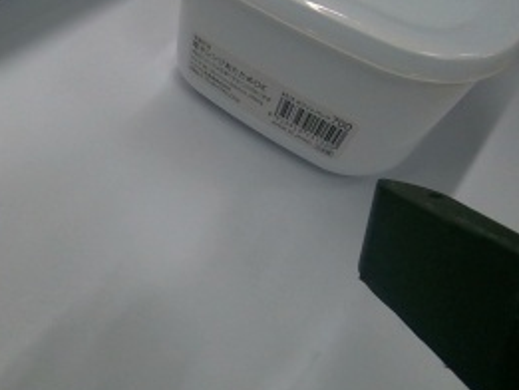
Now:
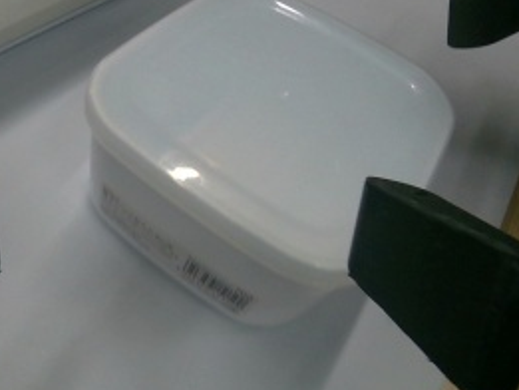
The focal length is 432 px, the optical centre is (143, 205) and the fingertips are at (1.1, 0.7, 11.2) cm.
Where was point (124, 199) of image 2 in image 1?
[216, 44]
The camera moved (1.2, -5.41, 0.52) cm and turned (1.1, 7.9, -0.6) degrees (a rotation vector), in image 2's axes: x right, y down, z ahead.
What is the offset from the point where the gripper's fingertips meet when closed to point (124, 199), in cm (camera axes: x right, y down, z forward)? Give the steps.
In image 1: (216, 44)
Lens distortion: small
With the camera's turn undone = (216, 44) rotated by (-1.1, -7.9, 0.6) degrees = (157, 56)
Disparity in y = 56 − 199 = -143 px
Pixels from centre = 56 − 205 = -149 px
Depth = (focal length × move down − pixels from centre × move ahead) ÷ disparity = (432 × (-5.41) − (-149) × 0.52) ÷ (-143) = (-2337.12 − (-77.48)) ÷ (-143) = -2259.64 ÷ (-143) = 15.8 cm
Right of the camera = (x − centre x) × depth ÷ focal length = (124 − 143) × 15.8 ÷ 432 = -0.7 cm
Down from the camera = (y − centre y) × depth ÷ focal length = (199 − 205) × 15.8 ÷ 432 = -0.2 cm
From the fingertips = (right, down, depth) − fingertips = (-0.7, -0.2, 15.8) − (1.1, 0.7, 11.2) = (-1.8, -0.9, 4.6) cm
If I closed now, would that point be between the fingertips? no
